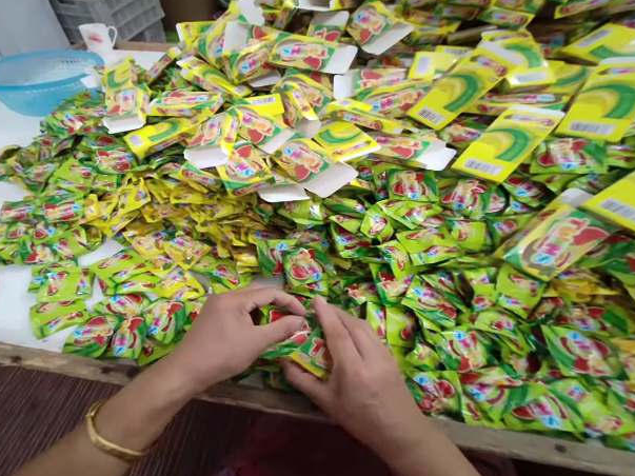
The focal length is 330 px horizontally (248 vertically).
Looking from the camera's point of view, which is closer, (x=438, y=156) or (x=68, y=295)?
(x=68, y=295)

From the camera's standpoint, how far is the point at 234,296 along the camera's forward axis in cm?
26.0

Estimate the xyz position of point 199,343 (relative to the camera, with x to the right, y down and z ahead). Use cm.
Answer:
(-8.6, 10.1, 23.2)

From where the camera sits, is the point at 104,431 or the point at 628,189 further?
the point at 628,189

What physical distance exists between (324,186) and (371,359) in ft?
0.771

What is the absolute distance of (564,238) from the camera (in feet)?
1.311

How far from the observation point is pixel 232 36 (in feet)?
1.478

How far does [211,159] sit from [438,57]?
360 mm

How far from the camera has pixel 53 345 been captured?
0.321 m

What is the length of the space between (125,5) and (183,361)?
1.974 metres

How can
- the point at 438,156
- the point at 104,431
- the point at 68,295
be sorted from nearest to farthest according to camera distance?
the point at 104,431 < the point at 68,295 < the point at 438,156

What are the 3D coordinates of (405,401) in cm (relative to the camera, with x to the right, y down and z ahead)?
(6.0, 16.0, 27.4)

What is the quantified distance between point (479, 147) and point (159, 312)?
44.3 centimetres

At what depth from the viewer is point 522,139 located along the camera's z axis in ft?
1.373

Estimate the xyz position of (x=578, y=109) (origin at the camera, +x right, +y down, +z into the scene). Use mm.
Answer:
(282, -191, 428)

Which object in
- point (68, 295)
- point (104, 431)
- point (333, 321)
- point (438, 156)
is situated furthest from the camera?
point (438, 156)

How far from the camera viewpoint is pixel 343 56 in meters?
0.481

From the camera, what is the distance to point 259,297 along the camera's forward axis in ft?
0.887

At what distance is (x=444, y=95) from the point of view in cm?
44.5

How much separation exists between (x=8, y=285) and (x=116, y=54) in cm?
105.0

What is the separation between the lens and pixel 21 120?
61.0 cm

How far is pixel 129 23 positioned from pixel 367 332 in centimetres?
202.8

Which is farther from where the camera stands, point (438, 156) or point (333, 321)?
point (438, 156)
